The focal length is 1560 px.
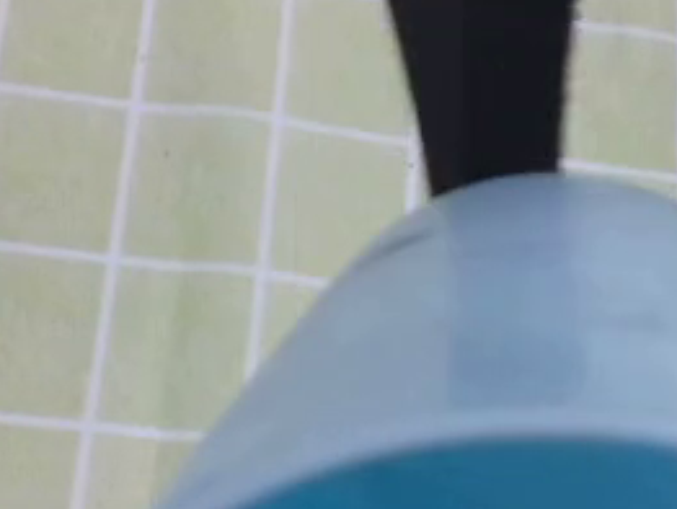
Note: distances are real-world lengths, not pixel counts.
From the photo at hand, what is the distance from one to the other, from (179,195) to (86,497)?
9.1 centimetres

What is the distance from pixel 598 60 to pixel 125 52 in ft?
0.46

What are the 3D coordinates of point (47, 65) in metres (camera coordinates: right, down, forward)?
(-0.083, -0.054, 0.460)

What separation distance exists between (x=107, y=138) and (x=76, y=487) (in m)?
0.10

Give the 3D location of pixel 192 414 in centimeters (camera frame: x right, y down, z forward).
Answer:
(-3.9, 4.3, 41.5)

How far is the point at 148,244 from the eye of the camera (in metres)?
0.44

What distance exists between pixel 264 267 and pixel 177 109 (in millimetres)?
56

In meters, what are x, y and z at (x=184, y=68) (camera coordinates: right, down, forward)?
(-0.044, -0.053, 0.461)

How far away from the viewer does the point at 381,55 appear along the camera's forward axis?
1.524 feet

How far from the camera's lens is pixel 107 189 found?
0.45 metres

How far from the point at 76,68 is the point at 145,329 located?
0.08m

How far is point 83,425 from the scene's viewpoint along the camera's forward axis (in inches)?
16.25

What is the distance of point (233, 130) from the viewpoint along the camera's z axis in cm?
45.3

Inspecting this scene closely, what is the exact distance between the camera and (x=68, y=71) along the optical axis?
18.11 inches

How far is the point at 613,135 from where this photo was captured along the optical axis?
1.505 ft

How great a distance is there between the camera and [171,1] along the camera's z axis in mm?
470

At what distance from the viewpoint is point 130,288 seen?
1.415ft
